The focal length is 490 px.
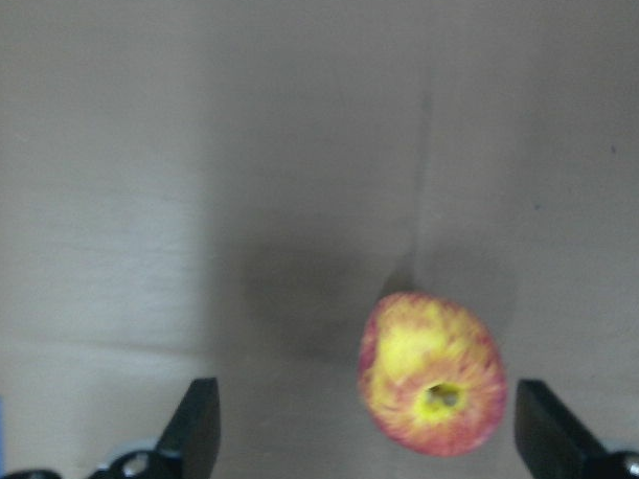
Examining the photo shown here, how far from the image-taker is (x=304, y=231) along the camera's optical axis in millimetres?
278

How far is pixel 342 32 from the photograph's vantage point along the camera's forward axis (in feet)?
0.850

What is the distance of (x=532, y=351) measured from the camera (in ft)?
0.951

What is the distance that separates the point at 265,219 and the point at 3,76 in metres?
0.161

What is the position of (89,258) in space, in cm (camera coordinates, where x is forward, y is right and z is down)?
(28.1, -13.2, 1.1)

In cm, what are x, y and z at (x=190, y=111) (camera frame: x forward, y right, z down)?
(26.7, -7.0, -7.0)

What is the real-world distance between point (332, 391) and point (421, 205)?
0.403 feet

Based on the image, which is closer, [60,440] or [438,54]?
[438,54]

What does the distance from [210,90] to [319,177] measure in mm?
75

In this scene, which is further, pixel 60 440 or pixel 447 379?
pixel 60 440

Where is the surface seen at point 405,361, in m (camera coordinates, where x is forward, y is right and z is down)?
(0.224, 0.039, 0.056)

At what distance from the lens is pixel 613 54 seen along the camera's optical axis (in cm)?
26.1

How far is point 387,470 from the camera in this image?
303 mm

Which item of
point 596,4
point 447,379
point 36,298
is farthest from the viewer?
point 36,298

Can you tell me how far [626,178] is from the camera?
0.892 feet

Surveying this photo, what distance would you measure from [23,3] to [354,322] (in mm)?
251

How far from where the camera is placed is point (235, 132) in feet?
0.882

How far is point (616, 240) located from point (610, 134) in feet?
0.197

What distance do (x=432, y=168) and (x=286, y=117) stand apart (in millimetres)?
86

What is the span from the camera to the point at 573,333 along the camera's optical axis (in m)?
0.288

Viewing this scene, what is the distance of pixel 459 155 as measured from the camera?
270 millimetres

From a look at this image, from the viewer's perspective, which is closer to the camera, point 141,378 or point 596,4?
point 596,4

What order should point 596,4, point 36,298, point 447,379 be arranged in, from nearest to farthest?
point 447,379 < point 596,4 < point 36,298
